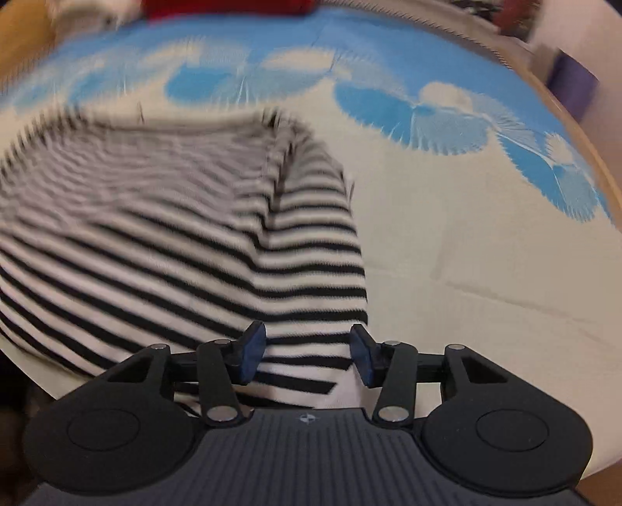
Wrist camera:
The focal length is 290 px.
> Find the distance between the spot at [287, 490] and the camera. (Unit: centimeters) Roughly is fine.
4 cm
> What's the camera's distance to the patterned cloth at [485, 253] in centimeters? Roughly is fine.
25 cm
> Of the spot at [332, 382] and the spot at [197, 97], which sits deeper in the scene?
the spot at [197, 97]
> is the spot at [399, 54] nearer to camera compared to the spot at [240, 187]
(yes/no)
no
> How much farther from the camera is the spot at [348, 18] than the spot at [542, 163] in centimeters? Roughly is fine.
31 cm
